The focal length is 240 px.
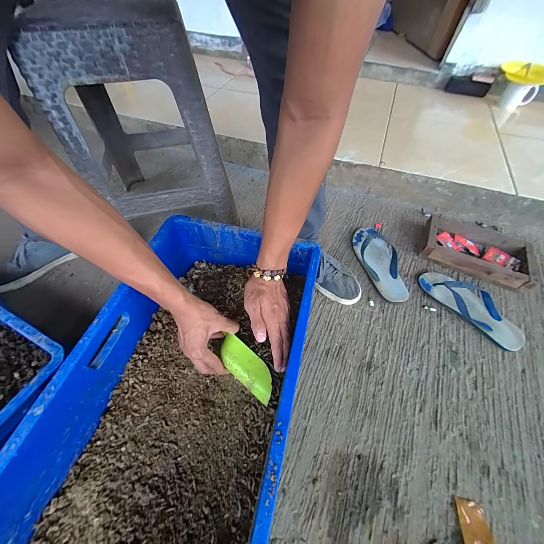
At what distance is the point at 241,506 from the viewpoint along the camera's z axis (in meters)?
0.368

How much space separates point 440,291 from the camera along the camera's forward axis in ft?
2.027

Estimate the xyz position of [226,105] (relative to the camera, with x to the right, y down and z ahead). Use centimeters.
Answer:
(-24.6, -89.5, 126.1)

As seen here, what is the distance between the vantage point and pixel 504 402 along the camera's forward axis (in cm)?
49.8

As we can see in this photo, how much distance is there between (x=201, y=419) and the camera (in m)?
0.435

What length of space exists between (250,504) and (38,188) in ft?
1.663

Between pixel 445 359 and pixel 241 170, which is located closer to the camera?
pixel 445 359

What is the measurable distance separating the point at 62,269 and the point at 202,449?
0.624 meters

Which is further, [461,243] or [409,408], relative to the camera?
[461,243]

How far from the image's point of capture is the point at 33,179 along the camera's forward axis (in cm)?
23.0

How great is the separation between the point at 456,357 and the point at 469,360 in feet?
0.091

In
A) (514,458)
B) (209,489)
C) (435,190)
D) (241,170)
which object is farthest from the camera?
(241,170)

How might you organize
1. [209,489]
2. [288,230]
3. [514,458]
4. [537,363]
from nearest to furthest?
[288,230] < [209,489] < [514,458] < [537,363]

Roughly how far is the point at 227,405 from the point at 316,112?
0.489 meters

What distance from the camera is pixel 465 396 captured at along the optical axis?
1.653 feet

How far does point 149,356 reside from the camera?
1.517 feet

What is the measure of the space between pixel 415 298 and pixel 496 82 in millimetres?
1167

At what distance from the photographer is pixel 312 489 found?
416mm

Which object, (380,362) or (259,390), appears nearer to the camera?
(259,390)

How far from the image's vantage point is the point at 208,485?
0.385m

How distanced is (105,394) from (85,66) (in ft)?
1.850

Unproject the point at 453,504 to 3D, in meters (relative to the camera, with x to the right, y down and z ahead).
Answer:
(0.316, 0.404, 0.409)

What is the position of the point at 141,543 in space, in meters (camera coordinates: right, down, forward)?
(-0.186, 0.389, 0.336)
